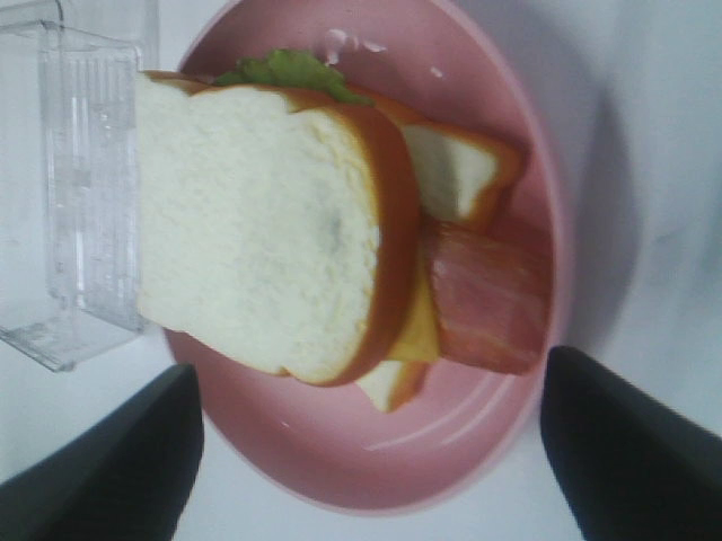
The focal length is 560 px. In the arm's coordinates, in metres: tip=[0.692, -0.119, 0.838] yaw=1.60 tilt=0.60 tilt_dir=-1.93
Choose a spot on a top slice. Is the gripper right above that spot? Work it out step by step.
Top slice: at (265, 231)
Where the gripper would land: (471, 323)
Offset right in the picture ≈ -0.065 m
Offset up in the picture ≈ 0.027 m
Picture right, in the arm's axes = (cos(yaw), sin(yaw)) = (cos(1.60), sin(1.60)) = (-0.029, 1.000)
Picture up, in the arm's axes = (-sin(yaw), cos(yaw)) = (-1.000, -0.029)
Move = offset right × picture right + offset up × picture up = -0.065 × (-0.029, 1.000) + 0.027 × (-1.000, -0.029) = (-0.025, -0.066) m
New position = tip + move = (0.692, -0.119) + (-0.025, -0.066) = (0.667, -0.185) m
Distance to move = √((-0.025)² + (-0.066)²) = 0.071 m
Lined up (within 0.02 m)? 0.071 ≥ 0.02, so no
